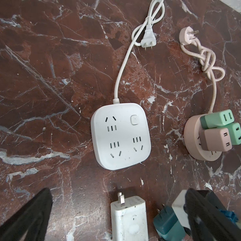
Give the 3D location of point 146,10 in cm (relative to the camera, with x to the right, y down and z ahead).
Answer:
(6.2, -24.5, 32.1)

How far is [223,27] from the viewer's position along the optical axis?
453 mm

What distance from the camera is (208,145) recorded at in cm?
27.8

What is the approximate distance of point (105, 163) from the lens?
0.205m

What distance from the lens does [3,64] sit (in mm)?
195

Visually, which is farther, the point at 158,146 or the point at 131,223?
the point at 158,146

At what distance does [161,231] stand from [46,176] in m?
0.199

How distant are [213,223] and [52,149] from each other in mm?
204

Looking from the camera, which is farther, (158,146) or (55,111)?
(158,146)

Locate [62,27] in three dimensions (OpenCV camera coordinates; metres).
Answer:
(-0.101, -0.151, 0.236)

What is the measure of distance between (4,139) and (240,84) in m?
0.633

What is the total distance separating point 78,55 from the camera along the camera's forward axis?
241mm

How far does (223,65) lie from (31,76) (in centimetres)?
51.9

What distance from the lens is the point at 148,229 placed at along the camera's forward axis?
25.1 centimetres

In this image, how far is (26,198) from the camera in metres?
0.186

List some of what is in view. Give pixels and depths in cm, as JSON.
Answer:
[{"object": "white square power strip", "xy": [120, 135], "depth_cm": 22.1}, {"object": "round pink socket", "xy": [197, 144], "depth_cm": 29.0}, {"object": "teal plug", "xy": [168, 226], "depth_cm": 22.3}]

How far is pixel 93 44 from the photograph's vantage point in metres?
0.255

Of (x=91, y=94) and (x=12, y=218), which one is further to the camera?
(x=91, y=94)
